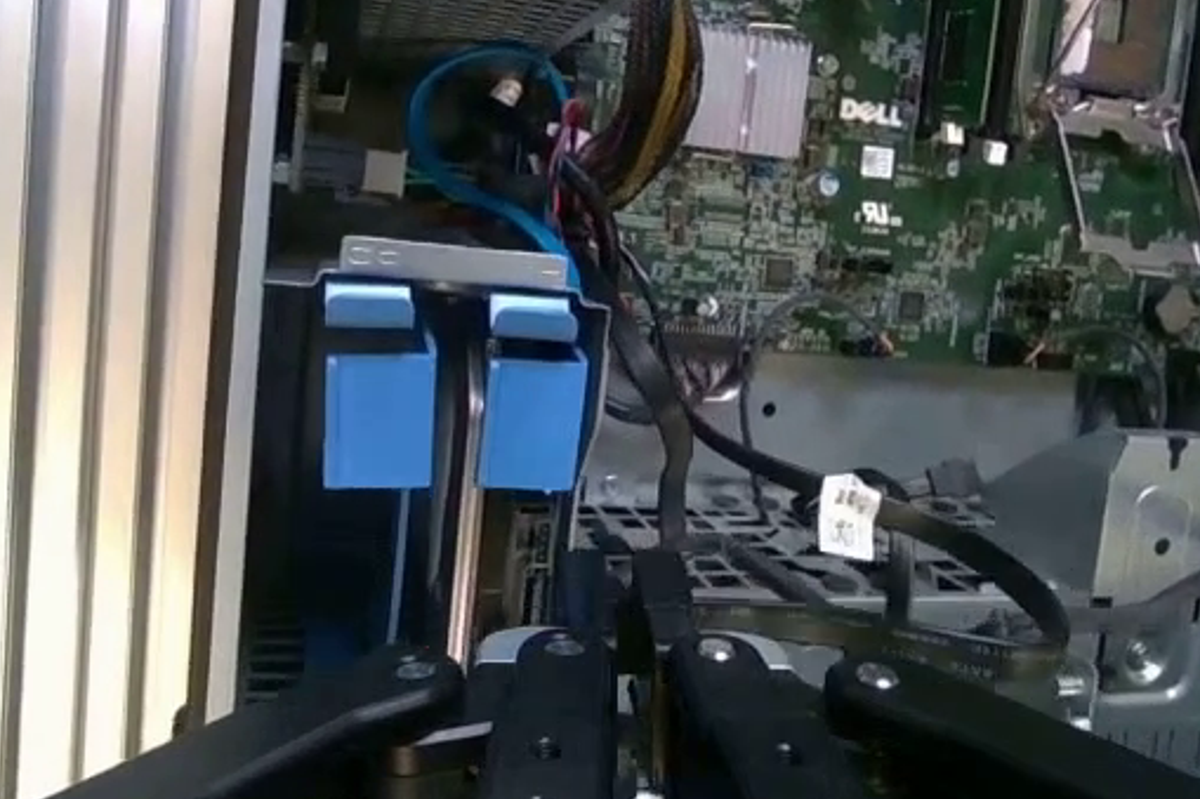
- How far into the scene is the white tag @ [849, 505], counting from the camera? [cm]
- 21.6 cm
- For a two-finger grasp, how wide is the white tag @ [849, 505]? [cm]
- 1.3 cm
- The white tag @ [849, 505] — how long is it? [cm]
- 1.9 cm
